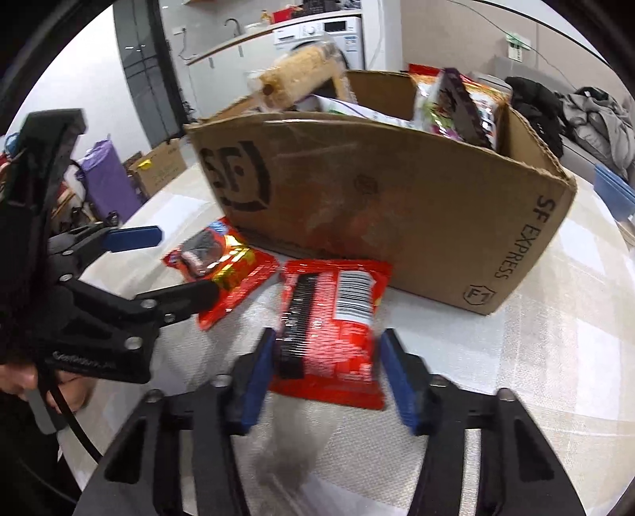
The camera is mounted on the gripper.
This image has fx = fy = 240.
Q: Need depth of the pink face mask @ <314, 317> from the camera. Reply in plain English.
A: I can't see the pink face mask here.
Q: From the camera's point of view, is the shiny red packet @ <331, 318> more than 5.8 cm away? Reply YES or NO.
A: YES
